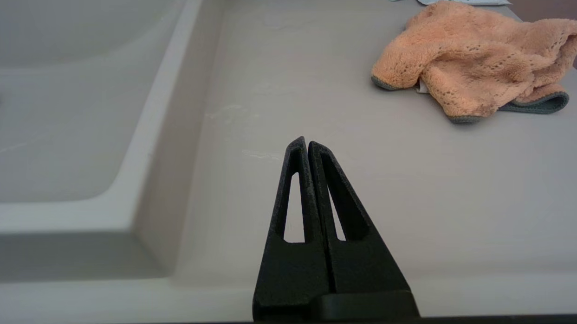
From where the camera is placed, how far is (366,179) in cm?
21.8

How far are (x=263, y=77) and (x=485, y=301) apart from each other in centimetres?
23.7

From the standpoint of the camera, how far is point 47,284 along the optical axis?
17.1cm

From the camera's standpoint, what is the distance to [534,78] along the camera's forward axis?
0.253 metres

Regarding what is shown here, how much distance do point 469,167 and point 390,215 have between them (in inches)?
3.17

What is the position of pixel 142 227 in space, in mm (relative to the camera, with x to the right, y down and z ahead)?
(-71, 32, 144)

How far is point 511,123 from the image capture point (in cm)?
25.5

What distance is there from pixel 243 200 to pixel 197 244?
1.61 inches

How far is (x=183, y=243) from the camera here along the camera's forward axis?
0.188 meters

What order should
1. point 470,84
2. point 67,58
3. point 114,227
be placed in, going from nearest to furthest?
point 114,227, point 470,84, point 67,58

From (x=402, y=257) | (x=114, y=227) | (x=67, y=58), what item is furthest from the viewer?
(x=67, y=58)

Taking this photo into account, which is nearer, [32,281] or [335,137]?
[32,281]

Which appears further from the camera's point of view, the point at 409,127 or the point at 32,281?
the point at 409,127

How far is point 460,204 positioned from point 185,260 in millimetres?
186

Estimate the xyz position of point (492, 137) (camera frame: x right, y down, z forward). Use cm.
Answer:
(16.8, -2.0, 24.4)

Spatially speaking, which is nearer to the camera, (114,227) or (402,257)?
(114,227)

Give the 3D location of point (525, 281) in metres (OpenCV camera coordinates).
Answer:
(0.138, 0.070, 0.172)

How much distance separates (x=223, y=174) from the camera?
218 millimetres

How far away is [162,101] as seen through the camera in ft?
0.612

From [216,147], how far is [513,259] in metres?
0.214

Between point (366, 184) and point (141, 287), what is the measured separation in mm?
158

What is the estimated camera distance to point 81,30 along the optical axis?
0.334m

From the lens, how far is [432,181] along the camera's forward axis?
21.7cm
